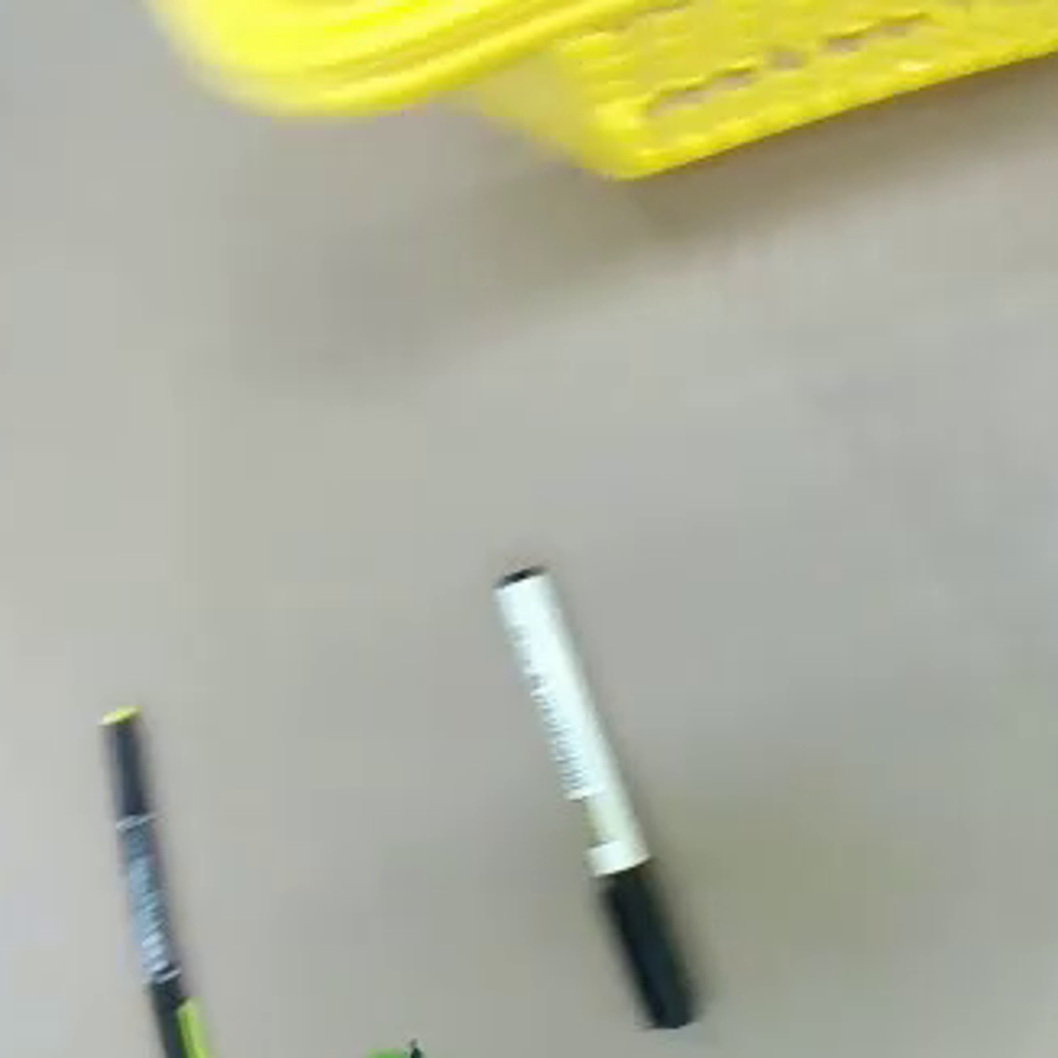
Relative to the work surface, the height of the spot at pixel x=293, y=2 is 19.0 cm.
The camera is 32.1 cm above the work surface.
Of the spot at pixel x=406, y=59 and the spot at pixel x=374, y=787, the spot at pixel x=374, y=787 is lower.
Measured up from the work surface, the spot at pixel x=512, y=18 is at 18.6 cm.
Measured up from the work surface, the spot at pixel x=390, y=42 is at 19.0 cm.
